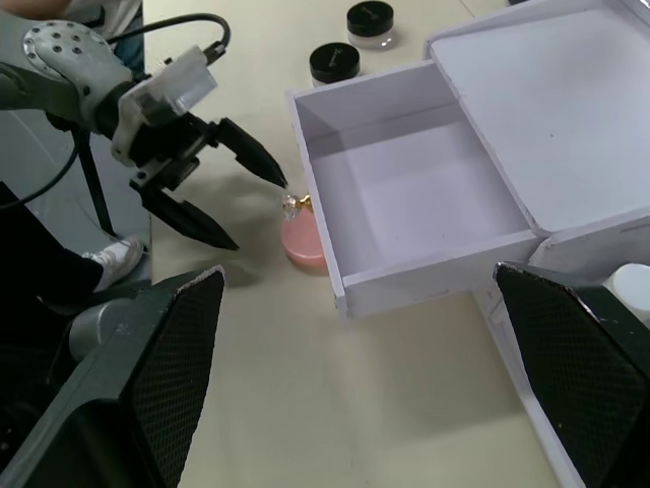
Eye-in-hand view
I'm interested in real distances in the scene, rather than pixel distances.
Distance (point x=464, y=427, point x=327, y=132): 21 cm.
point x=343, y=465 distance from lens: 24 cm.
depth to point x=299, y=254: 31 cm.
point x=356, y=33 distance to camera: 44 cm.
